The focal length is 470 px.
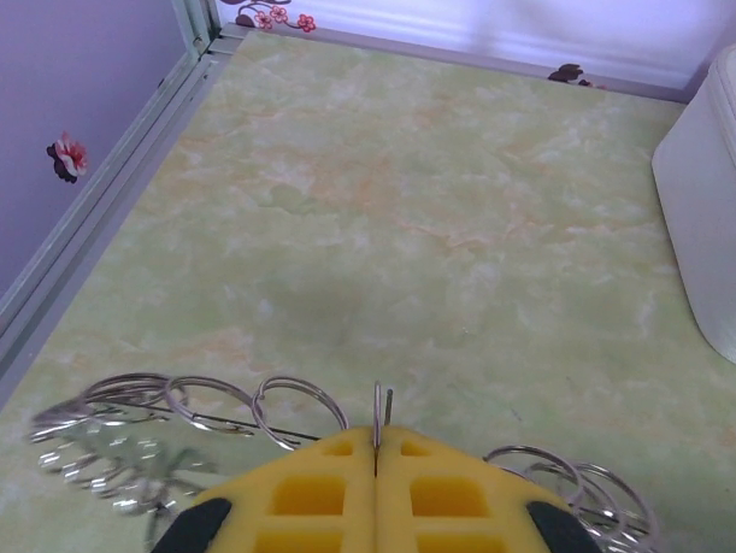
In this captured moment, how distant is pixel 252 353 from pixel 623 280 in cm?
27.2

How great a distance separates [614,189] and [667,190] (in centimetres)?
3.9

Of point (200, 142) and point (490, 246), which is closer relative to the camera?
point (490, 246)

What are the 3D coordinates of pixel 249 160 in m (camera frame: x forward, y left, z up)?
(0.402, 0.100, 0.098)

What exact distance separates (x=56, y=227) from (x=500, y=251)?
14.85 inches

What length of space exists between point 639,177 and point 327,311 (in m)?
0.29

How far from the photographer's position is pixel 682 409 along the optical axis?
29.9 centimetres

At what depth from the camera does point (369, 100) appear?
0.45 m

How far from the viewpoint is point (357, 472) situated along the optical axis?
72mm

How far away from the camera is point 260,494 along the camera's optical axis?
67mm

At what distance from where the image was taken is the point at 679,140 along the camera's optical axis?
367 mm

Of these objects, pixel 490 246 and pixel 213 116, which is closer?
pixel 490 246

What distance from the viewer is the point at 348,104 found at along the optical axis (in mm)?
444

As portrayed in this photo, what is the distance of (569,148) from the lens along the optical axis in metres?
0.42

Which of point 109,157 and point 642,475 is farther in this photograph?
point 109,157

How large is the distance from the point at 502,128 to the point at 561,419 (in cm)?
26.5

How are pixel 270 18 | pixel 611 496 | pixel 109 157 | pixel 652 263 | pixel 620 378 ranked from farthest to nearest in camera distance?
pixel 270 18 → pixel 109 157 → pixel 652 263 → pixel 620 378 → pixel 611 496

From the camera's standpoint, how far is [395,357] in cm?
31.3

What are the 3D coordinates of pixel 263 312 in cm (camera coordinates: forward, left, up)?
(32.7, 7.2, -2.5)

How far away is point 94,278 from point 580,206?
0.38 metres

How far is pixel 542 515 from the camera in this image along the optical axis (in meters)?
0.06

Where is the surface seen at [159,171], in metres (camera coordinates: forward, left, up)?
(0.394, 0.174, 0.088)

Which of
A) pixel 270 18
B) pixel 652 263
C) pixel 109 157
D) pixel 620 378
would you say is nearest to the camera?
pixel 620 378
